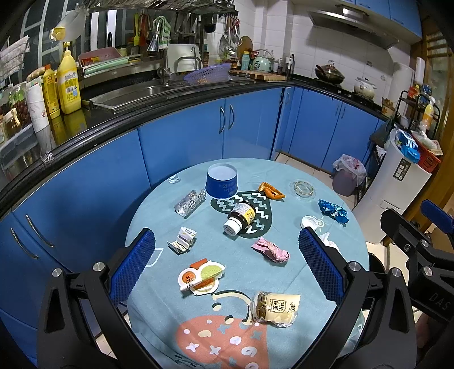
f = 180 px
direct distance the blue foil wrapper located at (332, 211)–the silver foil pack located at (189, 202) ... 0.338 m
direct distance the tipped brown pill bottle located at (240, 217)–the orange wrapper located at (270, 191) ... 0.144 m
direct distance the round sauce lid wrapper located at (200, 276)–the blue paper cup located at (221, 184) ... 0.210 m
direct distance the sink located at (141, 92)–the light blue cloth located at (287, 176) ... 0.765 m
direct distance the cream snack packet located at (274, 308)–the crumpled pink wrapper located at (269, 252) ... 0.112 m
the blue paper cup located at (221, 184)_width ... 0.072 m
